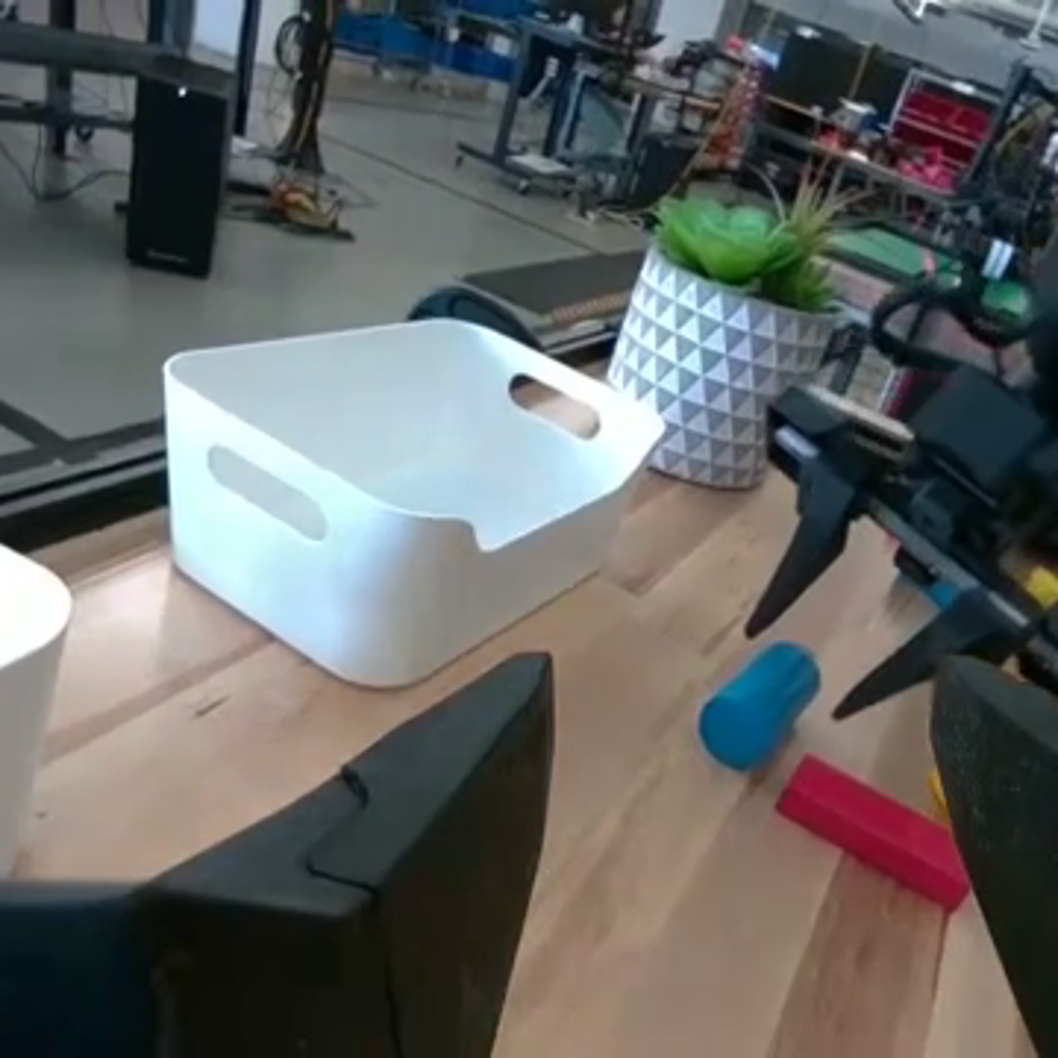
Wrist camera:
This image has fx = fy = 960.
**Can you tell me if the blue cylinder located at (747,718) is right or left of the white bin located at (310,489) in this shot?**
Right

**Regarding the picture, is the blue cylinder down or up from the white bin located at (310,489)?**
Down

**In the robot's view, is the blue cylinder narrower than 1cm?**
No

